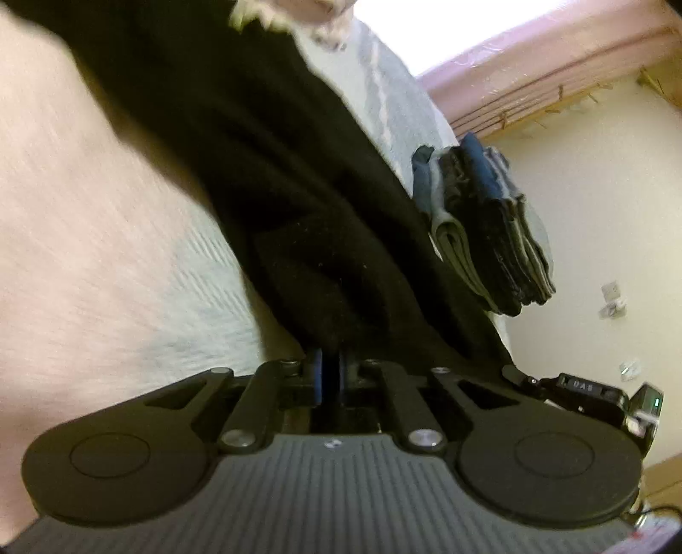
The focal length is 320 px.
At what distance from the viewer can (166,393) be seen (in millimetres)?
77

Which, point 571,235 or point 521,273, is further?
point 571,235

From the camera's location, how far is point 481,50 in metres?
1.302

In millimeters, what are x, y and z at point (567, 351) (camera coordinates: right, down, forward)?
(1078, 351, 1149)

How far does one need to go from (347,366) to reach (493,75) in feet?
6.538

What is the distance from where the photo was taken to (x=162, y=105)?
15.7 centimetres

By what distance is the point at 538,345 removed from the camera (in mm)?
1270

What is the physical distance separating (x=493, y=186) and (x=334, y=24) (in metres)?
0.380

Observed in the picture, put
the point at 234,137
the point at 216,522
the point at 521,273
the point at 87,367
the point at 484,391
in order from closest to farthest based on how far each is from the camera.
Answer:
the point at 216,522 → the point at 484,391 → the point at 87,367 → the point at 234,137 → the point at 521,273

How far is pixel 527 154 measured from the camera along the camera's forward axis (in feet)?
5.510

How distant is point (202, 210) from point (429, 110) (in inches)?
38.91

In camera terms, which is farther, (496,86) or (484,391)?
(496,86)

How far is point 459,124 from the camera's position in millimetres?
1743

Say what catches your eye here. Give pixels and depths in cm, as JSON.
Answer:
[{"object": "black garment", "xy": [264, 171], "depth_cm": 19.3}, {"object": "bed", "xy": [85, 239], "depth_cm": 12.1}]

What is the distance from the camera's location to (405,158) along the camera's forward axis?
53.1 centimetres

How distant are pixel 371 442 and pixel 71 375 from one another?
12.9 centimetres

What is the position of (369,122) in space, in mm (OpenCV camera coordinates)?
(54, -249, 469)

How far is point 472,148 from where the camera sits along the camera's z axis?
0.491 meters
